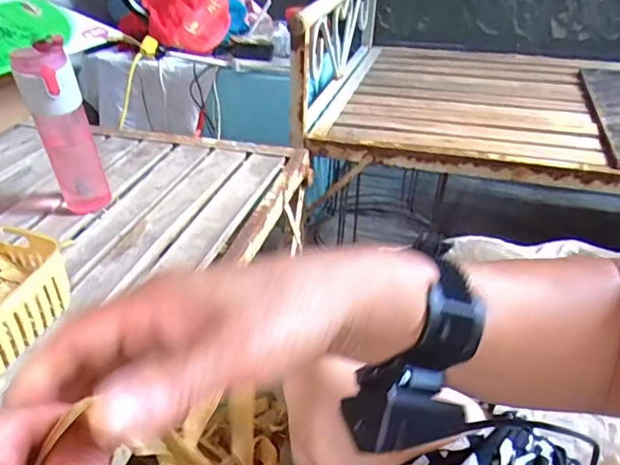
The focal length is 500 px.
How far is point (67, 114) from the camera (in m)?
0.652
